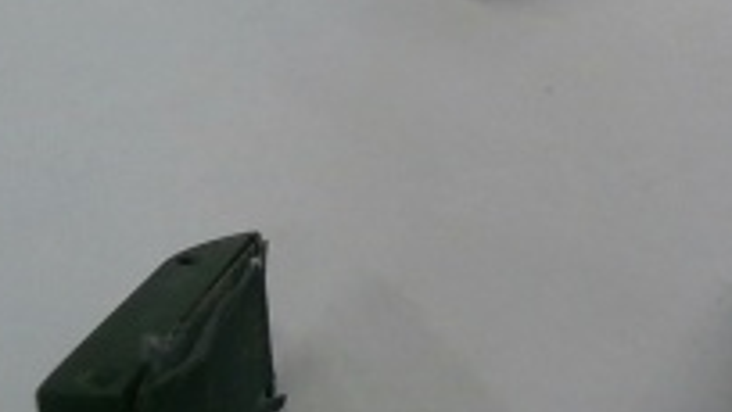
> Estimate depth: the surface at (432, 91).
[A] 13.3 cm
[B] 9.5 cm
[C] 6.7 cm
[A] 13.3 cm
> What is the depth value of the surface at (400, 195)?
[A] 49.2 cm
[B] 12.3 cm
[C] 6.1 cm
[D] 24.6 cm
[B] 12.3 cm
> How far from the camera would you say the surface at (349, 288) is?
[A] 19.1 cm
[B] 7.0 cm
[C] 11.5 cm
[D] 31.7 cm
[C] 11.5 cm
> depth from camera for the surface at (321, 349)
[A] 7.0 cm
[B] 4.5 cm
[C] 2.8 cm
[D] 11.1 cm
[D] 11.1 cm
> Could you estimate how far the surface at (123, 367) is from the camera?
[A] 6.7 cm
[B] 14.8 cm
[A] 6.7 cm
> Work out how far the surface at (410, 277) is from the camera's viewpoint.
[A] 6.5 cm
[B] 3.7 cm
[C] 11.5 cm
[C] 11.5 cm
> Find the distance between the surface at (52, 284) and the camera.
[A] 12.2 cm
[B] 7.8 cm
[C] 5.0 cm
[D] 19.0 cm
[A] 12.2 cm
